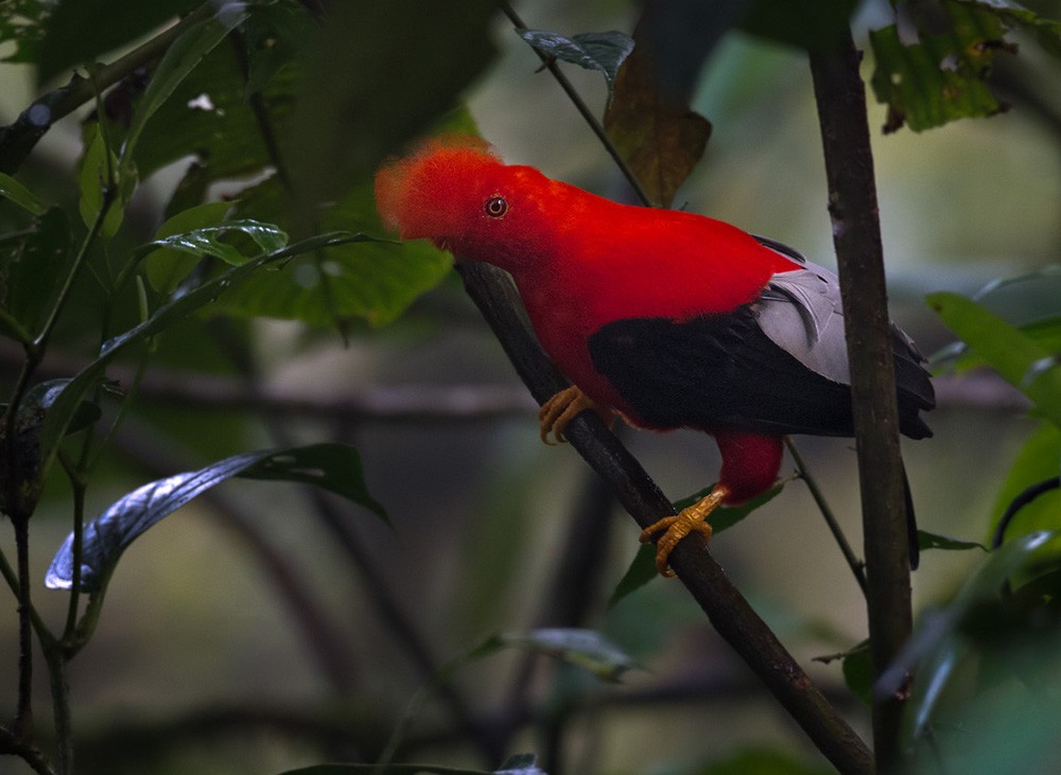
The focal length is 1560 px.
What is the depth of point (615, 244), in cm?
81.6
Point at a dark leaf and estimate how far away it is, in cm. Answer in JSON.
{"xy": [191, 486], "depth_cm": 71.9}
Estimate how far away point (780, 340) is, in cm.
80.0
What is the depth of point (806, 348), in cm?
80.1
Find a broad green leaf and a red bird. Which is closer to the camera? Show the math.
Broad green leaf: pixel (158, 326), depth ≈ 61.1 cm
Red bird: pixel (651, 312), depth ≈ 81.1 cm
Compare the depths: 61.1 < 81.1
Closer to the camera: broad green leaf
